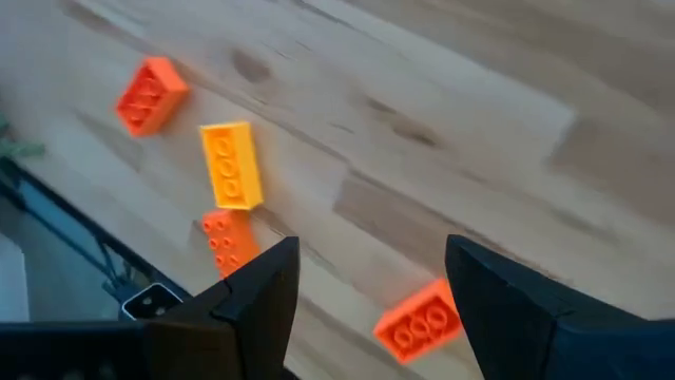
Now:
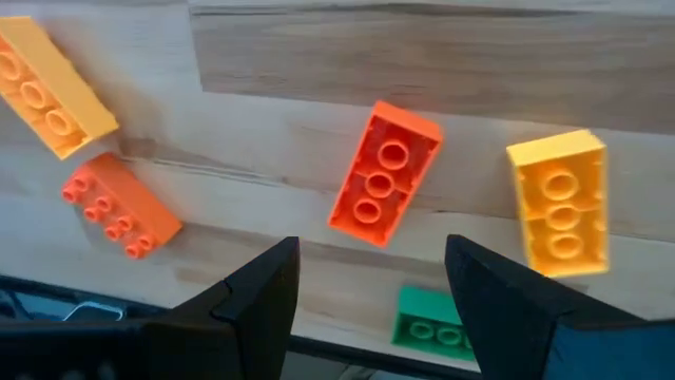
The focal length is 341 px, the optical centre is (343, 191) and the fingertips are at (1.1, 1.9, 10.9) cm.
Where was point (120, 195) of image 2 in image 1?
[239, 243]
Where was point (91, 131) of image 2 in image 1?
[249, 202]
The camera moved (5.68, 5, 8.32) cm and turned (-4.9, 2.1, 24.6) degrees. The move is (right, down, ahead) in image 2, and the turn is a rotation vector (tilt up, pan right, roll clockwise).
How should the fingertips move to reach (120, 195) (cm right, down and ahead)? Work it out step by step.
Match in image 1: (239, 243)
Lens distortion: small
Corrected for the turn = (239, 243) rotated by (4.9, -2.1, -24.6) degrees = (252, 256)
Shift in x = 252 − 120 = 132 px
Pixels from centre = 252 − 343 = -91 px
Depth = (focal length × move right − pixels from centre × move ahead) ÷ shift = (341 × 5.68 − (-91) × 8.32) ÷ 132 = (1936.88 − (-757.12)) ÷ 132 = 2694 ÷ 132 = 20.4 cm
Right of the camera = (x − centre x) × depth ÷ focal length = (120 − 343) × 20.4 ÷ 341 = -13.3 cm
Down from the camera = (y − centre y) × depth ÷ focal length = (195 − 191) × 20.4 ÷ 341 = 0.2 cm
From the fingertips = (right, down, depth) − fingertips = (-13.3, 0.2, 20.4) − (1.1, 1.9, 10.9) = (-14.4, -1.7, 9.5) cm
Is that point where the fingertips would close? no
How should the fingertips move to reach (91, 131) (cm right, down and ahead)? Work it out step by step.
Match in image 1: (249, 202)
Lens distortion: small
Corrected for the turn = (249, 202) rotated by (4.9, -2.1, -24.6) degrees = (243, 215)
Shift in x = 243 − 91 = 152 px
Pixels from centre = 243 − 343 = -100 px
Depth = (focal length × move right − pixels from centre × move ahead) ÷ shift = (341 × 5.68 − (-100) × 8.32) ÷ 152 = (1936.88 − (-832)) ÷ 152 = 2768.88 ÷ 152 = 18.2 cm
Right of the camera ≈ -13.6 cm
Down from the camera ≈ -3.2 cm
From the fingertips = (right, down, depth) − fingertips = (-13.6, -3.2, 18.2) − (1.1, 1.9, 10.9) = (-14.7, -5.1, 7.3) cm
Is that point where the fingertips would close? no
